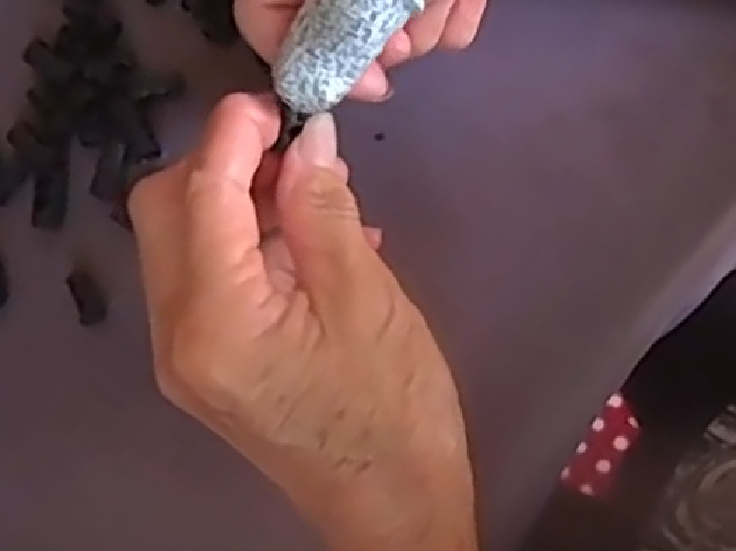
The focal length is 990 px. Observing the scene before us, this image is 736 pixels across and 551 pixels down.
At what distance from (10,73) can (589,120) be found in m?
0.194

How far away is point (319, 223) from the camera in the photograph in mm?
268

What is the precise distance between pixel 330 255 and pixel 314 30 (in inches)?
2.34

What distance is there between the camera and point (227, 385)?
24.6 centimetres

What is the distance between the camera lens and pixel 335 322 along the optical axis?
0.256m

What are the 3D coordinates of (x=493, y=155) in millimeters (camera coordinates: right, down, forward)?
(43, -41, 332)

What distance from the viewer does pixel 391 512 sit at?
254 mm

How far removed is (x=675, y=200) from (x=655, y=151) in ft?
0.060

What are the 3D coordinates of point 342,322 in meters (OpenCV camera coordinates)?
(-0.006, 0.012, 0.256)

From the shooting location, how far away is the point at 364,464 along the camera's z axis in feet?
0.824

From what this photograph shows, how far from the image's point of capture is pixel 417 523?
25.4 centimetres

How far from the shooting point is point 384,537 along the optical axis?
256 mm

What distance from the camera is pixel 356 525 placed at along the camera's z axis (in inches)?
10.15

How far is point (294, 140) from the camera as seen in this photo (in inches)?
10.99

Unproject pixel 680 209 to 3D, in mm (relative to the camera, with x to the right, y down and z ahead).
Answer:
(108, -23, 334)
